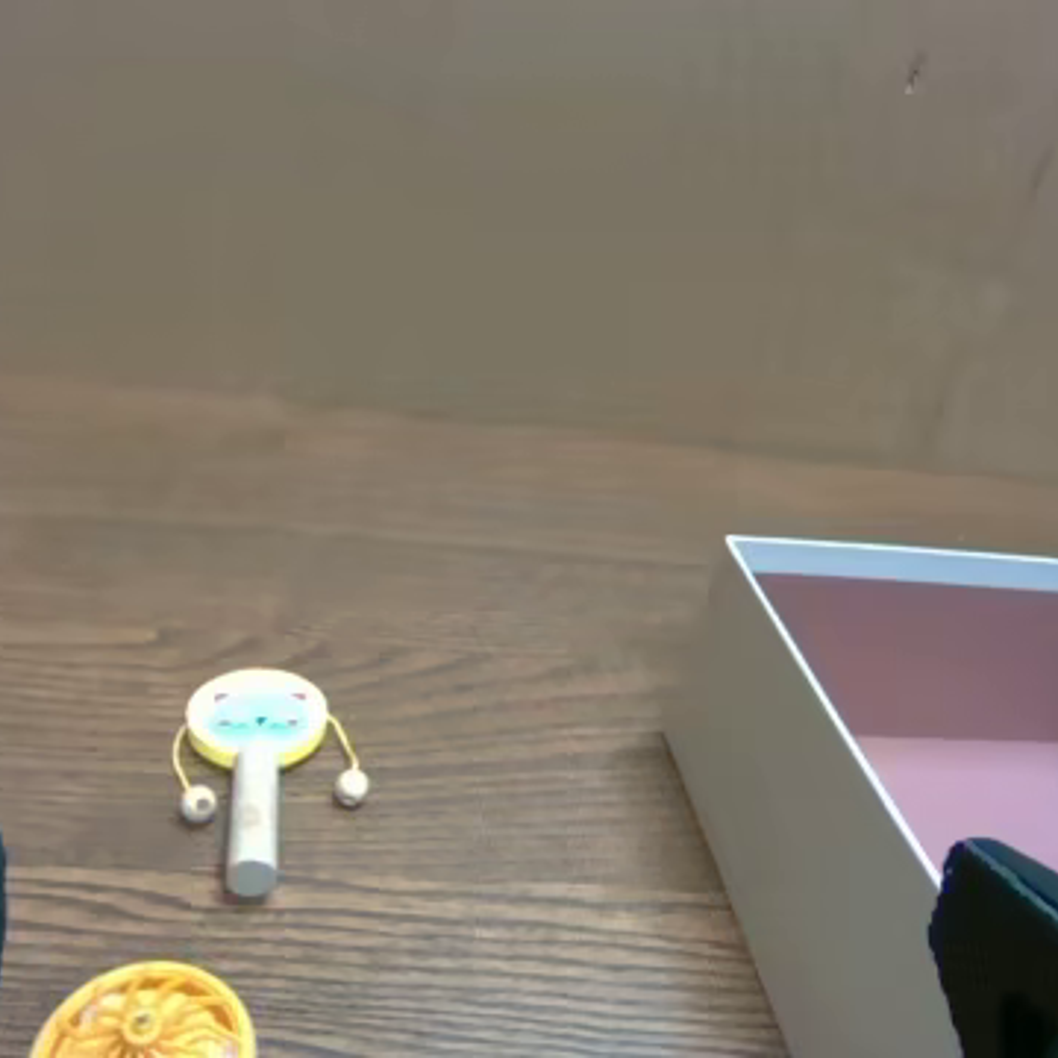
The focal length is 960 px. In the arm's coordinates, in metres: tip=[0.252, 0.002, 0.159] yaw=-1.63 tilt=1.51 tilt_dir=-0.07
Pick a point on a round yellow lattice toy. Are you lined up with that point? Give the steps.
Round yellow lattice toy: pixel (157, 1012)
Where the gripper would land if lowered vertically: below the image
Gap right in the image ≈ -0.054 m
Gap up in the image ≈ 0.073 m
Image right, in the arm's axes = (cos(yaw), sin(yaw)) = (cos(-1.63), sin(-1.63)) = (-0.059, -0.998)
Image up, in the arm's axes = (-sin(yaw), cos(yaw)) = (0.998, -0.059)
Move = gap right × image right + gap up × image up = -0.054 × (-0.059, -0.998) + 0.073 × (0.998, -0.059) = (0.076, 0.050) m
Goal = tip + move = (0.252, 0.002) + (0.076, 0.050) = (0.328, 0.052) m
Distance to move = √(0.076² + 0.050²) = 0.091 m
Lined up (within 0.02 m)? 0.091 ≥ 0.02, so no
